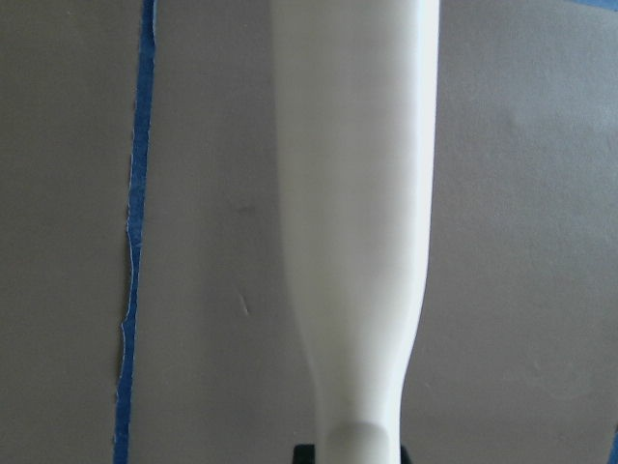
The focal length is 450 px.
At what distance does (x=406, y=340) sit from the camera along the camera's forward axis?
13.2 cm

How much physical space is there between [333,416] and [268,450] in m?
0.247

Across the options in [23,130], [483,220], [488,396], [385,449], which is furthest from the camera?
[488,396]

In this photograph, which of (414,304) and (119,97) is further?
(119,97)

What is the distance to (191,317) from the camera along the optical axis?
31.3 centimetres

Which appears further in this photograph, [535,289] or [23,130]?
[535,289]

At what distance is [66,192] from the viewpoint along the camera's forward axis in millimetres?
287

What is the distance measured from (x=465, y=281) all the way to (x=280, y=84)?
240 millimetres

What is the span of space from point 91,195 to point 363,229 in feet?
0.730

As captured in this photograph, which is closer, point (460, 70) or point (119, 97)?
point (119, 97)

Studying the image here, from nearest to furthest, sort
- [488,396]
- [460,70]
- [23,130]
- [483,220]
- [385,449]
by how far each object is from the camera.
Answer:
[385,449] → [23,130] → [460,70] → [483,220] → [488,396]

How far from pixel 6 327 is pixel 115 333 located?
7.0 cm

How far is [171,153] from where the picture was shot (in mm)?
290

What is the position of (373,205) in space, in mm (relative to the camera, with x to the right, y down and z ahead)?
(19, -8, 135)

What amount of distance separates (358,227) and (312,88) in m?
0.048

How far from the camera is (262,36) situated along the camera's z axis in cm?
28.4

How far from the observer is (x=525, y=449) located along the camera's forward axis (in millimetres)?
371

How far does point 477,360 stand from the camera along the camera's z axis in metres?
0.349

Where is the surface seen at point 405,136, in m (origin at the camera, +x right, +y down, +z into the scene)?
(0.030, -0.030, 0.142)

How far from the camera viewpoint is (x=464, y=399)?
1.163ft

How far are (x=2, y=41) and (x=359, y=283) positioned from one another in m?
0.273

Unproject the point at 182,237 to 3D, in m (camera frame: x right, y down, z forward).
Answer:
(-0.087, 0.005, 0.301)

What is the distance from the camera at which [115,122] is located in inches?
11.12
